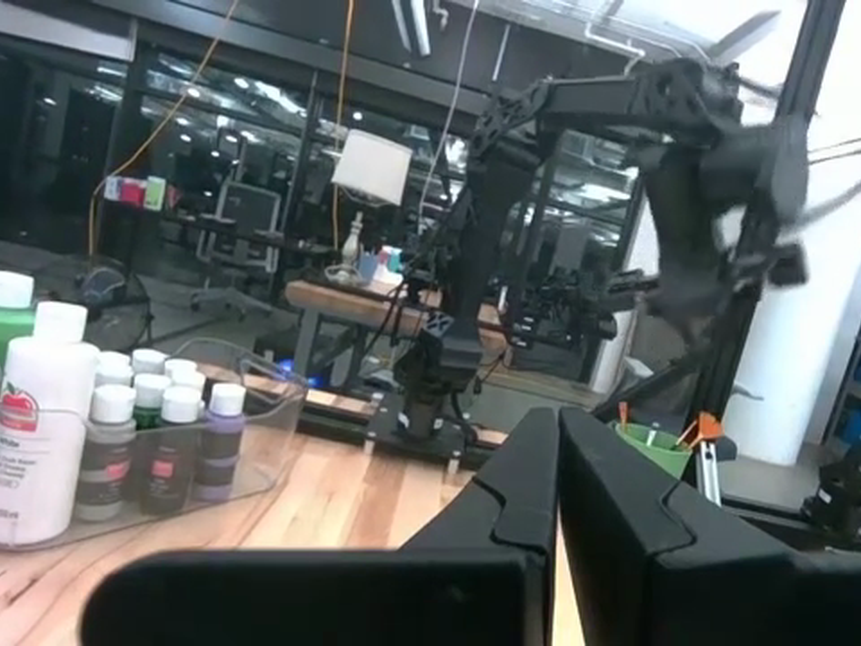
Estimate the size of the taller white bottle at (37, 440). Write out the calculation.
Real size ≈ 16.4 cm
Edges: (19, 544), (62, 304)
Apparent size = √((62 - 19)² + (544 - 304)²) = 244 px
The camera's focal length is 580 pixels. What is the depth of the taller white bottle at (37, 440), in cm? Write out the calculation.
Distance = focal length · real size / apparent size = 580 · 16.4 / 244 = 39.0 cm
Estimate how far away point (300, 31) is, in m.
3.751
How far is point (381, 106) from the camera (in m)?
3.853
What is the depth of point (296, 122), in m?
3.834
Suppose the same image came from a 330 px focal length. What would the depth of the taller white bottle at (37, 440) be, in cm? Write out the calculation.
Distance = focal length · real size / apparent size = 330 · 16.4 / 244 = 22.2 cm
